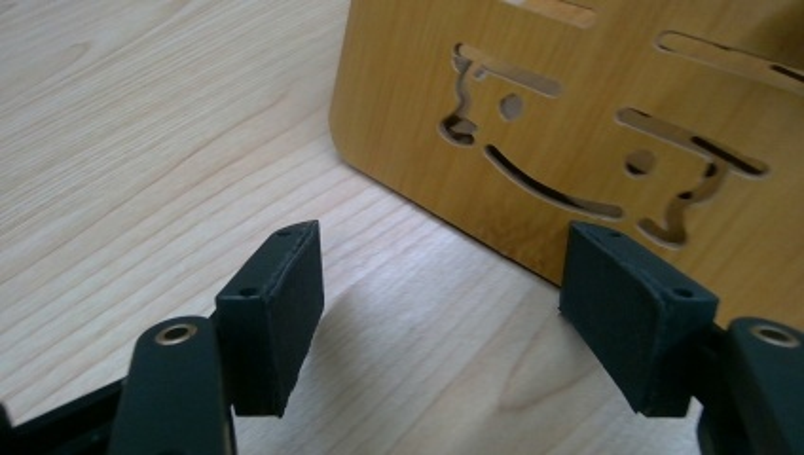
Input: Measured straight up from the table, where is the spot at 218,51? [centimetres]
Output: Its height is 0.0 centimetres.
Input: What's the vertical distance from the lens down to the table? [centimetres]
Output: The camera is at 10.5 centimetres.
